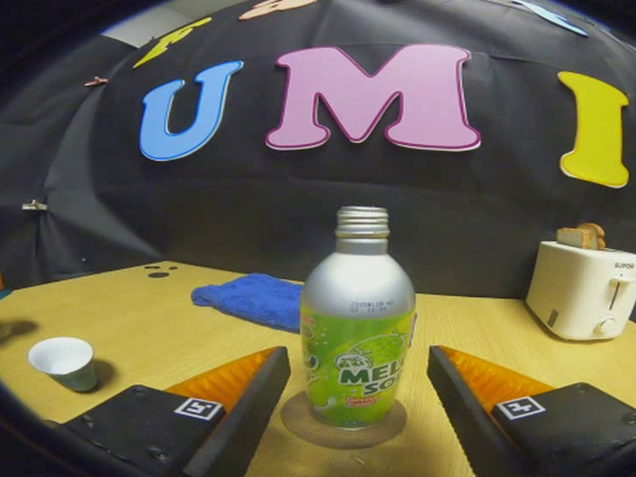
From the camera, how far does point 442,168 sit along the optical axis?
41.9cm

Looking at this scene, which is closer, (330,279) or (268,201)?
(330,279)

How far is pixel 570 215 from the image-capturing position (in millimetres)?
342

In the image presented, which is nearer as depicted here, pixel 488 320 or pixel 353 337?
pixel 353 337

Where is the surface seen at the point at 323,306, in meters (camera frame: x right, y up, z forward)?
(0.002, -0.040, 0.140)

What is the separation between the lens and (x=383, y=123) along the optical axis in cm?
43.0

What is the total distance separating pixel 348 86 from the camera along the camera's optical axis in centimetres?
43.0

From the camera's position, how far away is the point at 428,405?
18.7 cm

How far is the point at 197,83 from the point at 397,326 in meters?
0.679

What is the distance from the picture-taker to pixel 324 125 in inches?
18.28

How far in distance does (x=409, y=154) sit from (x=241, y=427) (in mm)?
467

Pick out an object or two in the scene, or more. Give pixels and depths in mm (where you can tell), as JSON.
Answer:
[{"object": "round coaster", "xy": [344, 432], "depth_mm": 160}, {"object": "white toaster", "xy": [582, 290], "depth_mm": 221}, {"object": "water bottle", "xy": [357, 330]}]

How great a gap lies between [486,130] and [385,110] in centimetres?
17.9

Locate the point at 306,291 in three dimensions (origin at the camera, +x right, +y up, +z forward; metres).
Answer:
(-0.007, -0.034, 0.152)

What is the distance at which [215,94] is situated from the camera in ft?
1.646

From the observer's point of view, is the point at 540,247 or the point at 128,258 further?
the point at 128,258

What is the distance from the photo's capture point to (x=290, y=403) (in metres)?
0.200

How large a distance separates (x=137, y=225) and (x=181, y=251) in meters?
0.202
